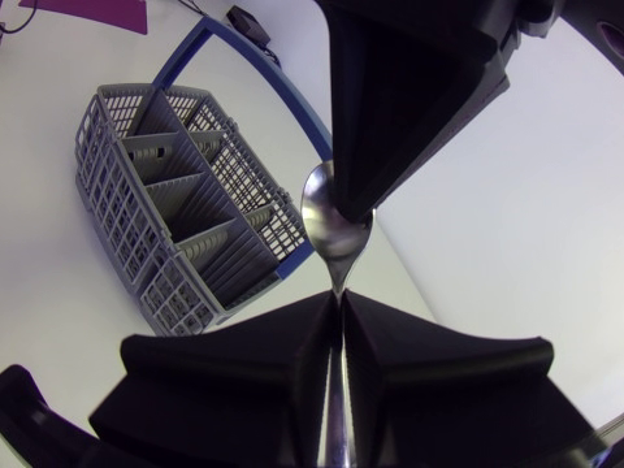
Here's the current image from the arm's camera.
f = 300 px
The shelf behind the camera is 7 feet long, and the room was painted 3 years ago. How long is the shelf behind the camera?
7 feet

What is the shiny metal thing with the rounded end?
It looks like a metal spoon.

In terms of distance from the camera, does point (463, 325) exceed point (225, 276)?
yep

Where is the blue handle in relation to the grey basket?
attached to the basket

If I drew a straight line from point (463, 325) to the spoon located at (332, 234), how long would it be (mm)? A rough figure will do.
That's roughly 722 mm.

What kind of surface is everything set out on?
It is a plain, smooth white surface.

Estimate depth: the spoon located at (332, 234). Give it in mm. A rough figure will do.
Close to 107 mm.

